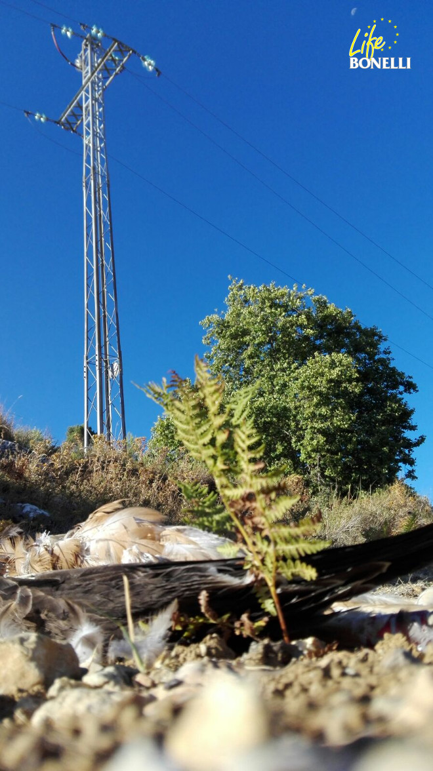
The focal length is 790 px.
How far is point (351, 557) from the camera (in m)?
0.422
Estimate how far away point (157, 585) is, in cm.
43.9
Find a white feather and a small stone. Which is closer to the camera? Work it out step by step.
White feather: pixel (145, 638), depth ≈ 42.6 cm
Small stone: pixel (85, 705), depth ≈ 29.8 cm
Comparison: 29.8 < 42.6
Answer: small stone
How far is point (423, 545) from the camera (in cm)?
42.0
